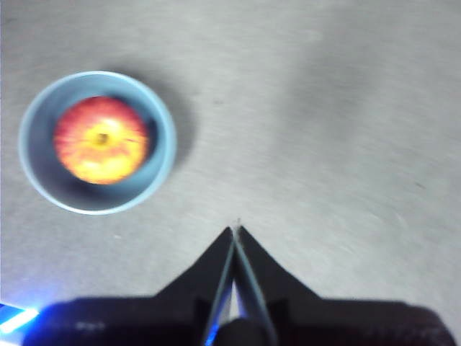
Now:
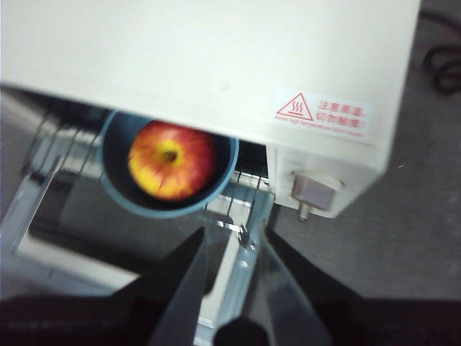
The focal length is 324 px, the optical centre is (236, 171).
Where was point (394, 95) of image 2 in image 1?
out of view
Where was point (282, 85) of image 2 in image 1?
out of view
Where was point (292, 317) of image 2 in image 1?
on the gripper
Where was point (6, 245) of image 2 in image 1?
out of view
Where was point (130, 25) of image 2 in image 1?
out of view
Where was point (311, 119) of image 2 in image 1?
out of view
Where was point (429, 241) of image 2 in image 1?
[296, 13]
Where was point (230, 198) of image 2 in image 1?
out of view
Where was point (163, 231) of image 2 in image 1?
out of view
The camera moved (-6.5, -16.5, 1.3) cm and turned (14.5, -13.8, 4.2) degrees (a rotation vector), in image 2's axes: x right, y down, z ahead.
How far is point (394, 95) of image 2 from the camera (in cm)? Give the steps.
In image 1: out of view, so can't triangulate
Estimated depth ≈ 18.3 cm
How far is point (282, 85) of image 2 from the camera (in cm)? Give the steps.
In image 1: out of view, so can't triangulate
Estimated depth ≈ 19.2 cm
